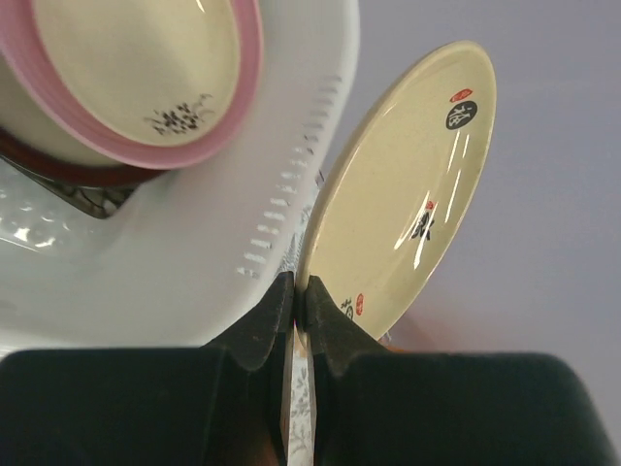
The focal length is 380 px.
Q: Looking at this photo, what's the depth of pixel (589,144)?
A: 35.9 centimetres
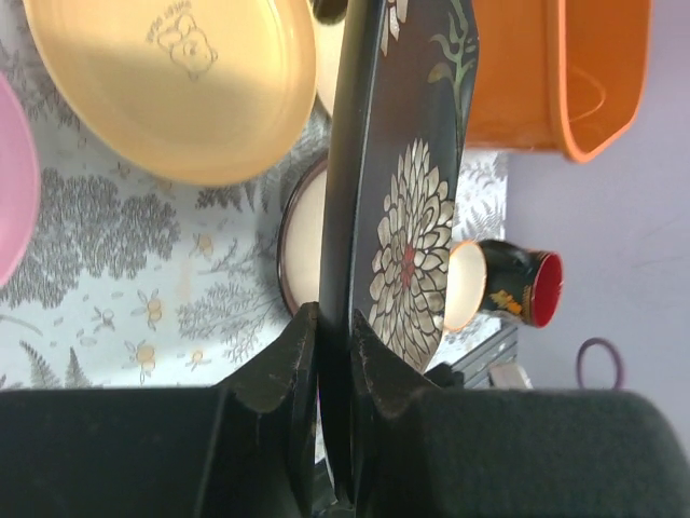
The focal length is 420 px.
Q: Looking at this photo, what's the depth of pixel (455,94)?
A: 21.5 centimetres
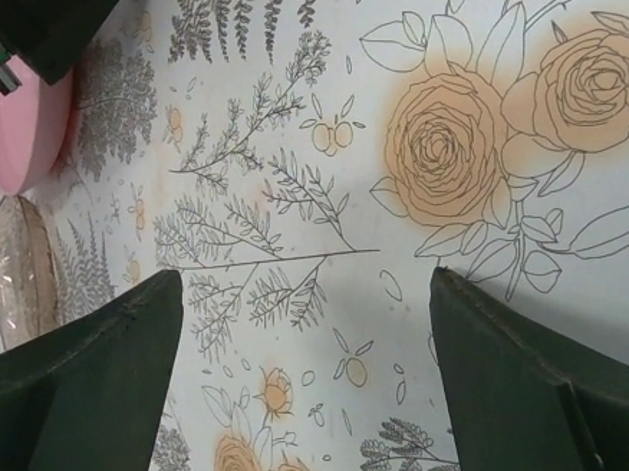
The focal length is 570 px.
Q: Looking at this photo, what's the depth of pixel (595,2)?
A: 11.7 centimetres
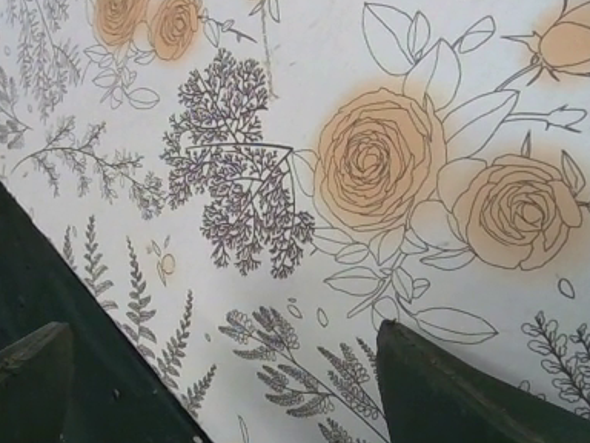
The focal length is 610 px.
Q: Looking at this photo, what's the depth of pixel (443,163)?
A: 15.7 centimetres
